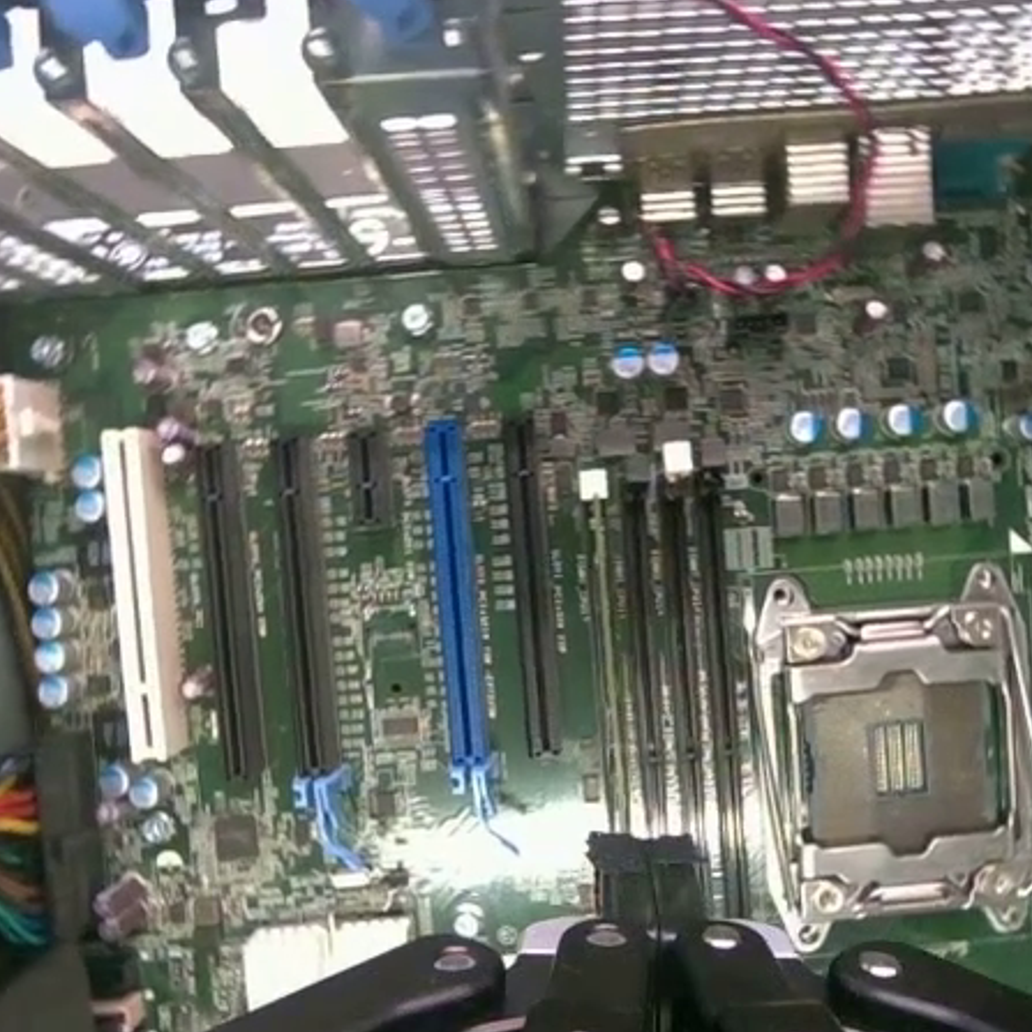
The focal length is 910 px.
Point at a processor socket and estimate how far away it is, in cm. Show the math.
Position in the image: (910, 804)
Edges: (894, 608), (919, 910)
Apparent size = √((919 − 894)² + (910 − 608)²) = 303 px
Real size ≈ 8.3 cm
Distance = focal length × real size ÷ apparent size = 910 × 8.3 ÷ 303 = 24.9 cm
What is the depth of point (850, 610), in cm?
24.8
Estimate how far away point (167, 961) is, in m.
0.25
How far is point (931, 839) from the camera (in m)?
0.25
